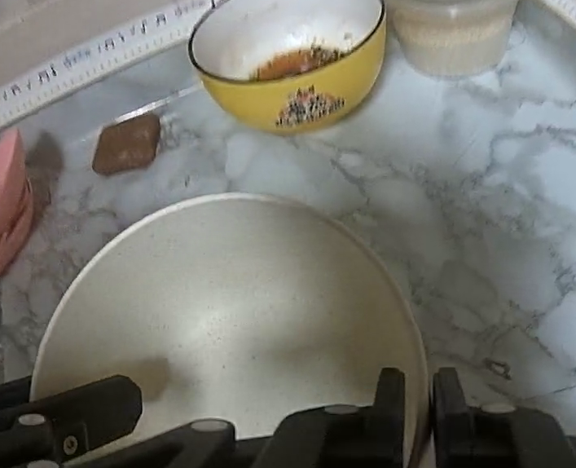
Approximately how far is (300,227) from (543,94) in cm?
30.4

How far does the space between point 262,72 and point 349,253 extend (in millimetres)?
319

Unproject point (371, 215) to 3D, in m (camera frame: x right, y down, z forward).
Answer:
(0.049, -0.011, 0.360)

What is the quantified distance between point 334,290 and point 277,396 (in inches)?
1.53

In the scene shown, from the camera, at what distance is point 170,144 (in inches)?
17.59

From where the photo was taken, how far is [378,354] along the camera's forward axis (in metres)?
0.152

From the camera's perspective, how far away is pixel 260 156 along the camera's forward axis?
414 mm

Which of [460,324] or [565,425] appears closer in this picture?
[565,425]

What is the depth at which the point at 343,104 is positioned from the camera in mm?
371

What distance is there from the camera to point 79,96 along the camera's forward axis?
44.8cm

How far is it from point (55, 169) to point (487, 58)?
34.4cm

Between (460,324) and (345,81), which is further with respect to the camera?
(345,81)

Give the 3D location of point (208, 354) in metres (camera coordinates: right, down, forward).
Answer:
(-0.024, 0.035, 0.178)

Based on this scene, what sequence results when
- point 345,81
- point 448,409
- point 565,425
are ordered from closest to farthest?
point 448,409
point 565,425
point 345,81

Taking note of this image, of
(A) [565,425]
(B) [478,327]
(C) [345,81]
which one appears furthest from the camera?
(C) [345,81]

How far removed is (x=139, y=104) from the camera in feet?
1.536

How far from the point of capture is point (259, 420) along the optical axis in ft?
0.570

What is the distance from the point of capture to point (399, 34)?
1.353 feet

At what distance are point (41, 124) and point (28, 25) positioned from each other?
8.0 centimetres

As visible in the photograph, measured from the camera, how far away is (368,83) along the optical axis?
0.372m

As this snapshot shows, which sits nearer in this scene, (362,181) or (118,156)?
(362,181)

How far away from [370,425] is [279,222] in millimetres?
67

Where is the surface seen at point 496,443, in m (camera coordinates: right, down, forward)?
(0.033, 0.035, 0.091)
